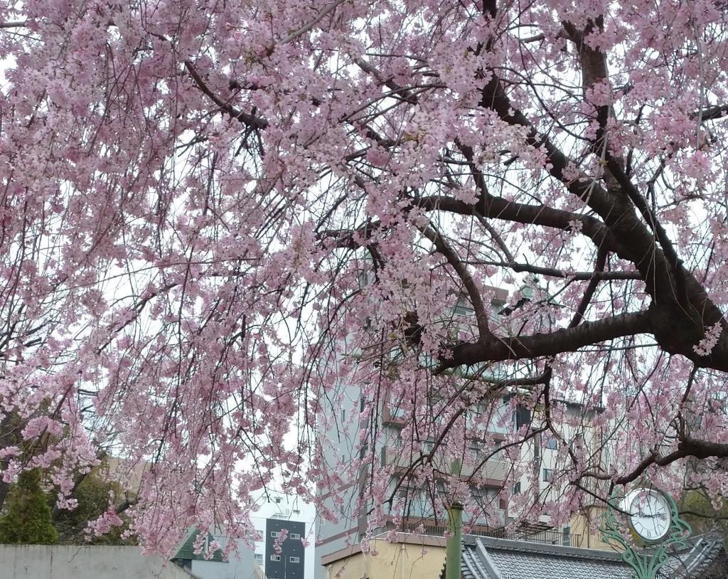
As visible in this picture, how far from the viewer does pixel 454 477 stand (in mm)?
5309

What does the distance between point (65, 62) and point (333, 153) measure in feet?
3.06

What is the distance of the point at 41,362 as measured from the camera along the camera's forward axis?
5453 mm

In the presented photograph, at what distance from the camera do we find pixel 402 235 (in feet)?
11.5

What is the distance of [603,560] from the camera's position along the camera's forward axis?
11336mm

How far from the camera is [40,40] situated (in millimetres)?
2740

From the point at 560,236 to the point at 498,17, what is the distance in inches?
87.6

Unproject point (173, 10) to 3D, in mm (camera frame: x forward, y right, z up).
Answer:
(3303, -748, 1094)

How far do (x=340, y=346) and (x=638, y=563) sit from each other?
9.65 ft

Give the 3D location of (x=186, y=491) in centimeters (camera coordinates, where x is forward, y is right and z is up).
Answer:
(545, -115, -130)

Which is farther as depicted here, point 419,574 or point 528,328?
point 419,574

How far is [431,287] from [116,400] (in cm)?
189

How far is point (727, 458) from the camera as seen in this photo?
16.0ft

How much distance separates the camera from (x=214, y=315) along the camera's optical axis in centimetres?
449

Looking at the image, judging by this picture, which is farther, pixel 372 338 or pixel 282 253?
pixel 372 338

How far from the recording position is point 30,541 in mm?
12227

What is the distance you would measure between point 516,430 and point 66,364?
4.03 m

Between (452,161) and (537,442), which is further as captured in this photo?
(537,442)

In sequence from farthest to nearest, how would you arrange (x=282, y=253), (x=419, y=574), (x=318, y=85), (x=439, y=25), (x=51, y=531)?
(x=419, y=574), (x=51, y=531), (x=439, y=25), (x=282, y=253), (x=318, y=85)

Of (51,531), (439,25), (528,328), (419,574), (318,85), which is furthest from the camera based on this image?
(419,574)

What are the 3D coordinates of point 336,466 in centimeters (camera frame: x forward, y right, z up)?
(712, -23, -150)

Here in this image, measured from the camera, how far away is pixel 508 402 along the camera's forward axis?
649 centimetres

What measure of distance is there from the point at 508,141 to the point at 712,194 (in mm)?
1021
